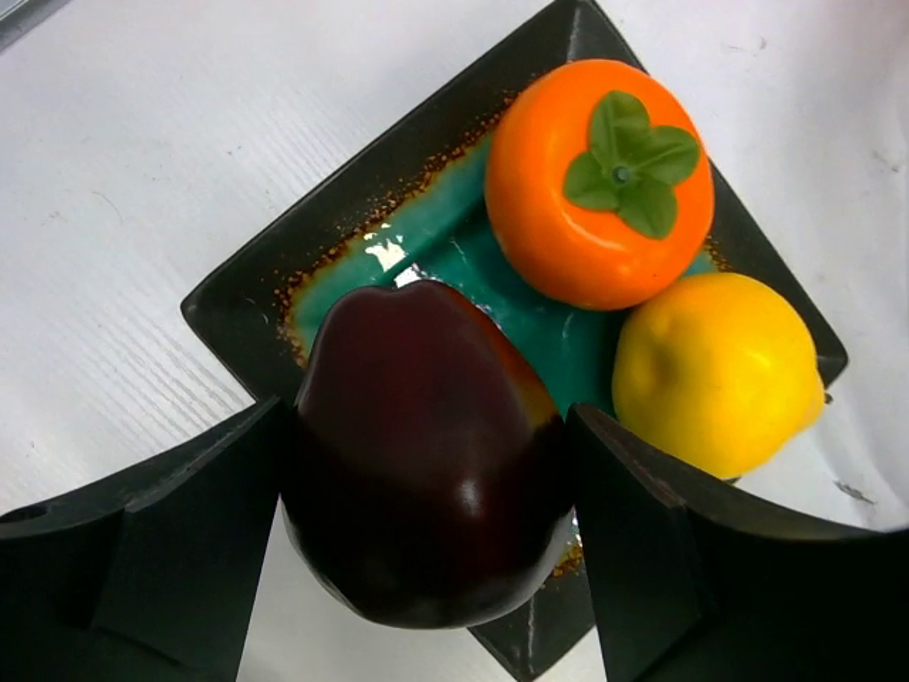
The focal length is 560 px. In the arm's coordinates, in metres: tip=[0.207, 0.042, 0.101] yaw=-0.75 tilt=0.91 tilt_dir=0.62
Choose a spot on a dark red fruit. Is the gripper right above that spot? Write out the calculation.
Dark red fruit: at (428, 500)
Going straight down, the gripper lands at: (428, 412)
Error right in the picture ≈ -0.007 m
Error up in the picture ≈ -0.015 m
Picture right, in the arm's axes = (cos(yaw), sin(yaw)) = (cos(-0.75), sin(-0.75)) = (0.732, -0.682)
Picture up, in the arm's axes = (-sin(yaw), cos(yaw)) = (0.682, 0.732)
Move = error right * picture right + error up * picture up = -0.007 * (0.732, -0.682) + (-0.015) * (0.682, 0.732) = (-0.015, -0.006) m
Target = tip + move = (0.207, 0.042) + (-0.015, -0.006) = (0.192, 0.036) m
Length of the move = sqrt((-0.015)^2 + (-0.006)^2) = 0.016 m
Lined up (within 0.02 m)? 0.016 < 0.02, so yes
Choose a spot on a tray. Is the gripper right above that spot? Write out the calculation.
Tray: at (399, 216)
Going straight down, the gripper lands at: (428, 412)
Error right in the picture ≈ 0.003 m
Error up in the picture ≈ 0.069 m
Picture right, in the arm's axes = (cos(yaw), sin(yaw)) = (cos(-0.75), sin(-0.75)) = (0.732, -0.682)
Picture up, in the arm's axes = (-sin(yaw), cos(yaw)) = (0.682, 0.732)
Move = error right * picture right + error up * picture up = 0.003 * (0.732, -0.682) + 0.069 * (0.682, 0.732) = (0.049, 0.048) m
Target = tip + move = (0.207, 0.042) + (0.049, 0.048) = (0.256, 0.090) m
Length of the move = sqrt(0.049^2 + 0.048^2) = 0.069 m
Lined up (within 0.02 m)? 0.069 >= 0.02, so no
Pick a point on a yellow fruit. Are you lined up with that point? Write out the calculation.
Yellow fruit: at (715, 380)
Going straight down, the gripper lands at: (428, 412)
Error right in the picture ≈ 0.102 m
Error up in the picture ≈ 0.006 m
Picture right, in the arm's axes = (cos(yaw), sin(yaw)) = (cos(-0.75), sin(-0.75)) = (0.732, -0.682)
Picture up, in the arm's axes = (-sin(yaw), cos(yaw)) = (0.682, 0.732)
Move = error right * picture right + error up * picture up = 0.102 * (0.732, -0.682) + 0.006 * (0.682, 0.732) = (0.079, -0.065) m
Target = tip + move = (0.207, 0.042) + (0.079, -0.065) = (0.286, -0.023) m
Length of the move = sqrt(0.079^2 + (-0.065)^2) = 0.102 m
Lined up (within 0.02 m)? 0.102 >= 0.02, so no
